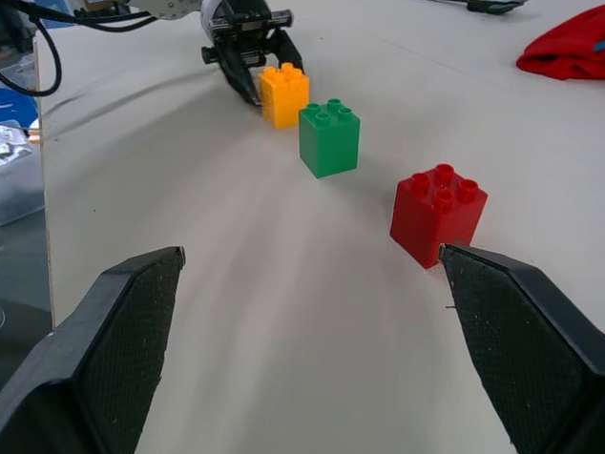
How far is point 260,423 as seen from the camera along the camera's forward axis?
14.2 cm

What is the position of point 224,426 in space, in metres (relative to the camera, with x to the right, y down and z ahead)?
(-0.030, 0.076, 0.142)

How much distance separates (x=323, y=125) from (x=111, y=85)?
0.278 m

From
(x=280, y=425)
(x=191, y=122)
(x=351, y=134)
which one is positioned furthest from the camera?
(x=191, y=122)

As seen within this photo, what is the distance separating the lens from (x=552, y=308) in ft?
0.217

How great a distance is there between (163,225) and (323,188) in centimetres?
10.4

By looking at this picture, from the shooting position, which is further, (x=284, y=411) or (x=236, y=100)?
(x=236, y=100)

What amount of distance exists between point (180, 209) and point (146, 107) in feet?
0.538

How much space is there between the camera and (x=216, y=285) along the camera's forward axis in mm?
194

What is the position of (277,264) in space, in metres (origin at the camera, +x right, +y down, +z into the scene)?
(-0.014, 0.020, 0.201)

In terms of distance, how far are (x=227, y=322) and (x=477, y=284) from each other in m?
0.123

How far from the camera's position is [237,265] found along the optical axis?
0.665ft

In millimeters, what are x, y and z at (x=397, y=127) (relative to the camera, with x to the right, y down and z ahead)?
(76, -80, 304)

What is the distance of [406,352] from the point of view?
0.159 m

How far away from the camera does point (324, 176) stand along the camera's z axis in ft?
0.851

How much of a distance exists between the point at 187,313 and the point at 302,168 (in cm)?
13.2

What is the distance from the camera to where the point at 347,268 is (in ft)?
0.646

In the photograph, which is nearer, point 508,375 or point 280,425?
point 508,375

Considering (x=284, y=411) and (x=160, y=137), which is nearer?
(x=284, y=411)

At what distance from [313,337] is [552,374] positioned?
4.52 inches

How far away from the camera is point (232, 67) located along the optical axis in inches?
12.65

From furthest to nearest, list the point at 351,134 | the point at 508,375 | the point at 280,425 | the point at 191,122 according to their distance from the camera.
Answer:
1. the point at 191,122
2. the point at 351,134
3. the point at 280,425
4. the point at 508,375

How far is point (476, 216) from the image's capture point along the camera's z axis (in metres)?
0.180
